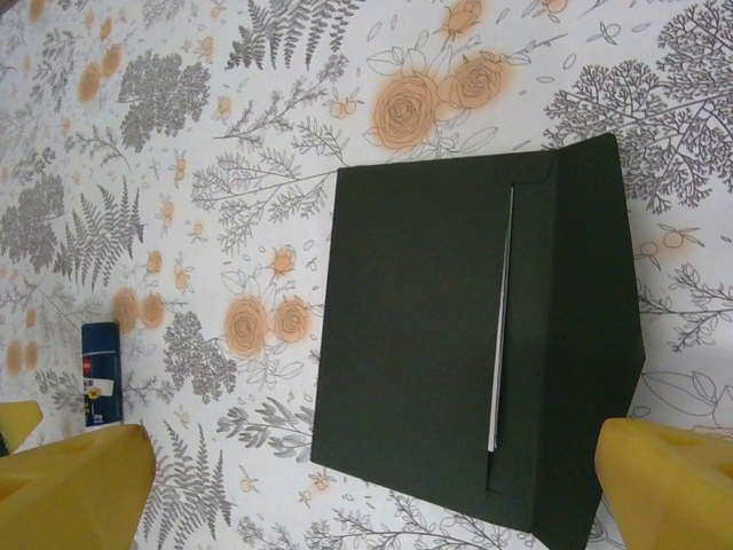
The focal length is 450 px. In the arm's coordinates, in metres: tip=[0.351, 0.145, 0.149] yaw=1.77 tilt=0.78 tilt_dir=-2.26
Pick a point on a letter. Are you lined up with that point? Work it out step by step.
Letter: at (496, 395)
Where the gripper would land, going straight down: (526, 383)
Error right in the picture ≈ -0.013 m
Error up in the picture ≈ -0.005 m
Picture right, in the arm's axes = (cos(yaw), sin(yaw)) = (cos(1.77), sin(1.77)) = (-0.198, 0.980)
Picture up, in the arm's axes = (-sin(yaw), cos(yaw)) = (-0.980, -0.198)
Move = error right · picture right + error up · picture up = -0.013 · (-0.198, 0.980) + (-0.005) · (-0.980, -0.198) = (0.007, -0.012) m
Goal = tip + move = (0.351, 0.145) + (0.007, -0.012) = (0.358, 0.133) m
Distance to move = √(0.007² + (-0.012)²) = 0.014 m
Lined up (within 0.02 m)? 0.014 < 0.02, so yes
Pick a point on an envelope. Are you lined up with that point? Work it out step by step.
Envelope: at (412, 344)
Where the gripper would land, going straight down: (526, 383)
Error right in the picture ≈ -0.056 m
Error up in the picture ≈ 0.019 m
Picture right, in the arm's axes = (cos(yaw), sin(yaw)) = (cos(1.77), sin(1.77)) = (-0.198, 0.980)
Picture up, in the arm's axes = (-sin(yaw), cos(yaw)) = (-0.980, -0.198)
Move = error right · picture right + error up · picture up = -0.056 · (-0.198, 0.980) + 0.019 · (-0.980, -0.198) = (-0.008, -0.059) m
Goal = tip + move = (0.351, 0.145) + (-0.008, -0.059) = (0.343, 0.086) m
Distance to move = √((-0.008)² + (-0.059)²) = 0.060 m
Lined up (within 0.02 m)? 0.060 ≥ 0.02, so no
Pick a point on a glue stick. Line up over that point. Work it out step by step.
Glue stick: at (101, 374)
Where the gripper would land, going straight down: (526, 383)
Error right in the picture ≈ -0.330 m
Error up in the picture ≈ -0.004 m
Picture right, in the arm's axes = (cos(yaw), sin(yaw)) = (cos(1.77), sin(1.77)) = (-0.198, 0.980)
Picture up, in the arm's axes = (-sin(yaw), cos(yaw)) = (-0.980, -0.198)
Move = error right · picture right + error up · picture up = -0.330 · (-0.198, 0.980) + (-0.004) · (-0.980, -0.198) = (0.069, -0.323) m
Goal = tip + move = (0.351, 0.145) + (0.069, -0.323) = (0.420, -0.178) m
Distance to move = √(0.069² + (-0.323)²) = 0.330 m
Lined up before the move (within 0.02 m)? 0.330 ≥ 0.02, so no
